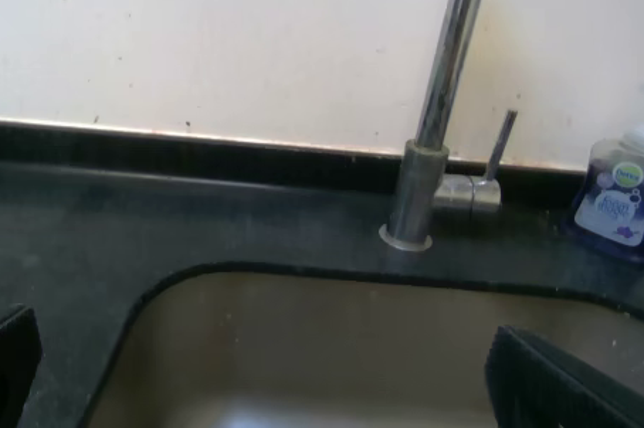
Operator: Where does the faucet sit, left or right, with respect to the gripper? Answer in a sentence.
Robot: To bring the tool in line with the faucet, nudge it right.
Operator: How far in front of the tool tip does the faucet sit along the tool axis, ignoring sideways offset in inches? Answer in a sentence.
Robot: Along the tool axis, the faucet sits beyond the tool tip by 10.9 inches.
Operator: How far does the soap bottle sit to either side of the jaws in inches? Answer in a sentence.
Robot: The sideways correction needed to align the end effector with the soap bottle is 12.7 inches right.
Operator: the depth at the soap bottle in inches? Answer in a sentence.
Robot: From the lens, the soap bottle is about 15.8 inches away.
